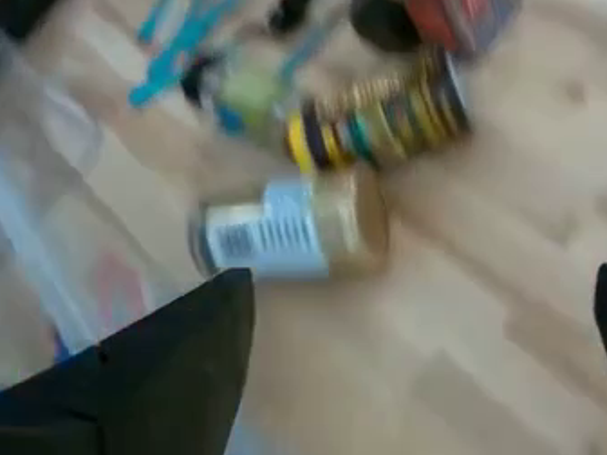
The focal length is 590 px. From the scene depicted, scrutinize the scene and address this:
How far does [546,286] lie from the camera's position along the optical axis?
31.0 centimetres

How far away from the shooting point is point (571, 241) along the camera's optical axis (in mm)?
311

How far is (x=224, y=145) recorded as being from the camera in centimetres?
46.0

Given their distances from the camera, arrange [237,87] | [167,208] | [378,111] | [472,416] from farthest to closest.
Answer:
1. [167,208]
2. [237,87]
3. [378,111]
4. [472,416]

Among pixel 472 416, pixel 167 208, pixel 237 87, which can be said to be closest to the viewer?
pixel 472 416

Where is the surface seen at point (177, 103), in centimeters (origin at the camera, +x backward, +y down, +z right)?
(-50.0, -10.3, -10.2)

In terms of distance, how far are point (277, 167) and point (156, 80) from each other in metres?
0.168

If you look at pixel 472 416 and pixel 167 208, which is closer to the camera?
pixel 472 416

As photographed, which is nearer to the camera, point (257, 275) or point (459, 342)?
point (459, 342)

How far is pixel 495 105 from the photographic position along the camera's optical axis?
1.185ft

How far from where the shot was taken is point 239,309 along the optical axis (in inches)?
3.87

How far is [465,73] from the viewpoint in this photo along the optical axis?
0.379 meters

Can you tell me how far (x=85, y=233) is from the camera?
0.497 m

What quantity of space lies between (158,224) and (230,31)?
0.571ft

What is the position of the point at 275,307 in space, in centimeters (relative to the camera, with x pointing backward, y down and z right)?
(-38.8, 5.1, -1.6)

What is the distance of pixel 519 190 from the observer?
13.18 inches

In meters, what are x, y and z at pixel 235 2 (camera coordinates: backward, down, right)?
(-0.513, -0.195, -0.057)

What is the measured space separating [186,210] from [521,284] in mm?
252

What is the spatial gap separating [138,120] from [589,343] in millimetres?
395

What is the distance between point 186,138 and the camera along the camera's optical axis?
1.581ft

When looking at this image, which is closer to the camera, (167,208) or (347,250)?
(347,250)

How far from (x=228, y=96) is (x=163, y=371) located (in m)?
0.356

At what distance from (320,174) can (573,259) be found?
0.154m
